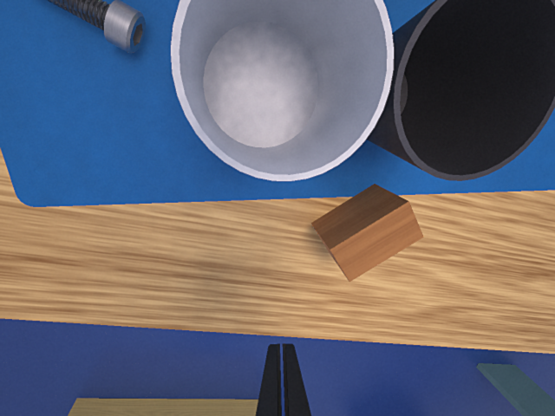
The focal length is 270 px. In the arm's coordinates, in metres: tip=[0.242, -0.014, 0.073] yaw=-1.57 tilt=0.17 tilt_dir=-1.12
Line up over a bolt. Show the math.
Bolt: pixel (111, 20)
Spot straight below the gripper: (253, 218)
Offset right in the image ≈ -0.076 m
Offset up in the image ≈ 0.141 m
Image right, in the arm's axes = (cos(yaw), sin(yaw)) = (cos(-1.57), sin(-1.57)) = (0.001, -1.000)
Image up, in the arm's axes = (-sin(yaw), cos(yaw)) = (1.000, 0.001)
Move = offset right · image right + offset up · image up = -0.076 · (0.001, -1.000) + 0.141 · (1.000, 0.001) = (0.141, 0.076) m
Target = tip + move = (0.242, -0.014) + (0.141, 0.076) = (0.383, 0.062) m
Length of the move = √(0.141² + 0.076²) = 0.160 m
Already lined up (within 0.02 m)? 0.160 ≥ 0.02, so no
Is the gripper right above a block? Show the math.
Block: pixel (368, 230)
Spot straight below the gripper: (253, 218)
Offset right in the image ≈ 0.082 m
Offset up in the image ≈ 0.004 m
Image right, in the arm's axes = (cos(yaw), sin(yaw)) = (cos(-1.57), sin(-1.57)) = (0.001, -1.000)
Image up, in the arm's axes = (-sin(yaw), cos(yaw)) = (1.000, 0.001)
Move = offset right · image right + offset up · image up = 0.082 · (0.001, -1.000) + 0.004 · (1.000, 0.001) = (0.004, -0.082) m
Target = tip + move = (0.242, -0.014) + (0.004, -0.082) = (0.246, -0.096) m
Length of the move = √(0.004² + (-0.082)²) = 0.082 m
Lined up (within 0.02 m)? 0.082 ≥ 0.02, so no
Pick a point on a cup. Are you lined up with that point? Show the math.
Cup: pixel (469, 86)
Spot straight below the gripper: (253, 218)
Offset right in the image ≈ 0.138 m
Offset up in the image ≈ 0.101 m
Image right, in the arm's axes = (cos(yaw), sin(yaw)) = (cos(-1.57), sin(-1.57)) = (0.001, -1.000)
Image up, in the arm's axes = (-sin(yaw), cos(yaw)) = (1.000, 0.001)
Move = offset right · image right + offset up · image up = 0.138 · (0.001, -1.000) + 0.101 · (1.000, 0.001) = (0.101, -0.138) m
Target = tip + move = (0.242, -0.014) + (0.101, -0.138) = (0.343, -0.152) m
Length of the move = √(0.101² + (-0.138)²) = 0.171 m
Lined up (within 0.02 m)? 0.171 ≥ 0.02, so no
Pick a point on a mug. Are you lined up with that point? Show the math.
Mug: pixel (282, 80)
Spot straight below the gripper: (253, 218)
Offset right in the image ≈ 0.028 m
Offset up in the image ≈ 0.111 m
Image right, in the arm's axes = (cos(yaw), sin(yaw)) = (cos(-1.57), sin(-1.57)) = (0.001, -1.000)
Image up, in the arm's axes = (-sin(yaw), cos(yaw)) = (1.000, 0.001)
Move = offset right · image right + offset up · image up = 0.028 · (0.001, -1.000) + 0.111 · (1.000, 0.001) = (0.111, -0.028) m
Target = tip + move = (0.242, -0.014) + (0.111, -0.028) = (0.353, -0.042) m
Length of the move = √(0.111² + (-0.028)²) = 0.114 m
Lined up (within 0.02 m)? 0.114 ≥ 0.02, so no
